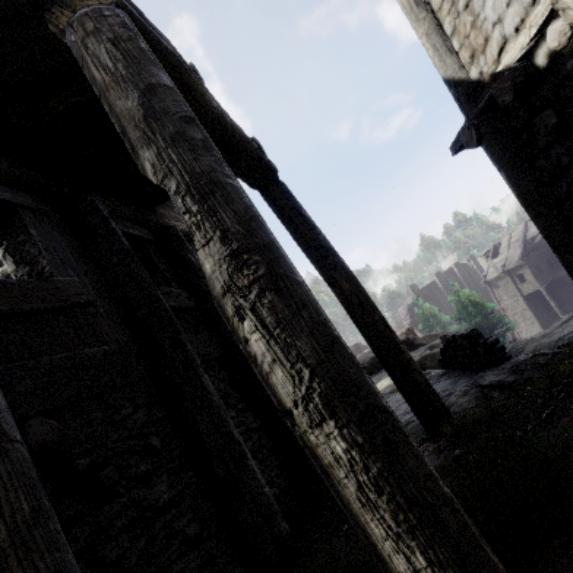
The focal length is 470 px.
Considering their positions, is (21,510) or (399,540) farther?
(21,510)

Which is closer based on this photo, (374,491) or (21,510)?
(374,491)

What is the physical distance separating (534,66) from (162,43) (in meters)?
3.31

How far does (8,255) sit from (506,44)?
5286 millimetres

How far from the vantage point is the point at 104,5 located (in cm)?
294

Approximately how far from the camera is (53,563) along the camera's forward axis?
2.81 meters

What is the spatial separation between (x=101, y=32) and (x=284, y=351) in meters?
2.29

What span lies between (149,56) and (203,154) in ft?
2.86

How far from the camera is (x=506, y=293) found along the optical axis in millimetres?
45192

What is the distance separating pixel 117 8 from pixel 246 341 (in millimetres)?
2407

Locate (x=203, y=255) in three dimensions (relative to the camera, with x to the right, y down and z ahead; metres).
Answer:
(-0.42, -0.18, 2.47)

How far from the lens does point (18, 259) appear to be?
473cm

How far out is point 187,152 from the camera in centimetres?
258

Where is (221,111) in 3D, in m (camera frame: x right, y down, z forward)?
(-0.71, -1.96, 5.06)

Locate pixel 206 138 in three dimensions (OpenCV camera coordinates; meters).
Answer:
(-0.46, -0.89, 2.71)

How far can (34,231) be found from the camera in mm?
4774

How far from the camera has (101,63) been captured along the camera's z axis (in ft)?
9.18

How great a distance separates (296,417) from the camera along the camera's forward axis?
91.2 inches

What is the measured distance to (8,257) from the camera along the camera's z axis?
4.77 metres

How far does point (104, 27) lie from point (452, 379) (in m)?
9.44
